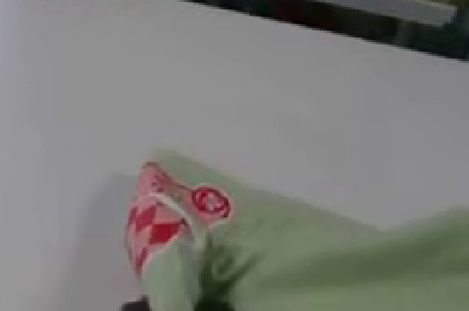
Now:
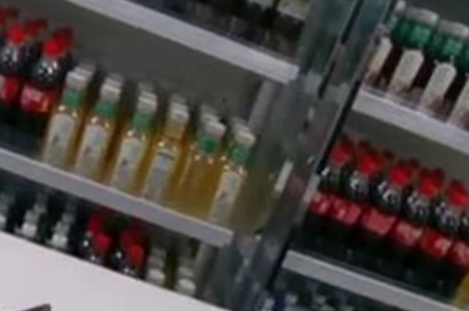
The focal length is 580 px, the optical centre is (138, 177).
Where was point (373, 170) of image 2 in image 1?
out of view
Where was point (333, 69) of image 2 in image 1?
out of view
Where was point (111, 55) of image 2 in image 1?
out of view
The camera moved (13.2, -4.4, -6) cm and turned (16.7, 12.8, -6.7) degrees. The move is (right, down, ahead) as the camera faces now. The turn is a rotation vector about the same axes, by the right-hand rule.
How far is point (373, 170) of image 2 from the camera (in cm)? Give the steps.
Match in image 1: out of view, so can't triangulate
Depth ≈ 120.8 cm
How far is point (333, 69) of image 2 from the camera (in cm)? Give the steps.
Match in image 1: out of view, so can't triangulate
Depth ≈ 103.1 cm
